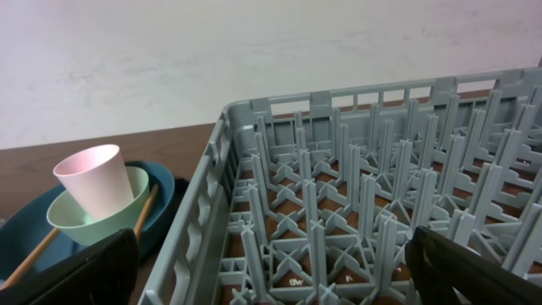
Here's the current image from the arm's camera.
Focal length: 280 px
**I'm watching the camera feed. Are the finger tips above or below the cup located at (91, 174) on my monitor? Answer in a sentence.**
The finger tips appear below the cup located at (91, 174) in the picture.

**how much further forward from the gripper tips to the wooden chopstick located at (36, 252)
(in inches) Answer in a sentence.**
Along the tool axis, the wooden chopstick located at (36, 252) sits beyond the tool tip by 5.4 inches.

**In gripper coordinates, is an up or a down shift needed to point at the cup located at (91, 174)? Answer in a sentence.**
In the gripper's frame, pointing straight at the cup located at (91, 174) requires the gripper to move down.

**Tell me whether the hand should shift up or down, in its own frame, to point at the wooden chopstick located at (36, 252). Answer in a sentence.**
To aim directly at the wooden chopstick located at (36, 252), the end effector must shift, in its own frame, down.

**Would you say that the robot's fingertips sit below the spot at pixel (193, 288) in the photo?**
No.

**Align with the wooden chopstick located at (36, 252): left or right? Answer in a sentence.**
Compared with the jaws, the wooden chopstick located at (36, 252) is off to the left.

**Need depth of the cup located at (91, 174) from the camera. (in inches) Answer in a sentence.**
The estimated depth of the cup located at (91, 174) from the camera is 12.3 inches.

